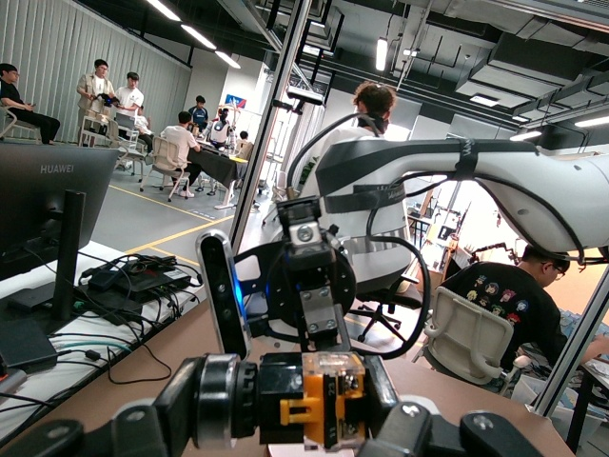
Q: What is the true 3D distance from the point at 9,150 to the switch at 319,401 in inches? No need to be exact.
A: 33 in
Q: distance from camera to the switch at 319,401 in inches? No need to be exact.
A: 5 in
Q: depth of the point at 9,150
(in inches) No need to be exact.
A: 27 in
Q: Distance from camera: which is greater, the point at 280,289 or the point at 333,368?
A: the point at 280,289
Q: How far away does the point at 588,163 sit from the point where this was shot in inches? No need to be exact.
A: 16 in
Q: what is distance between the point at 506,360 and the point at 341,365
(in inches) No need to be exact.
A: 95 in
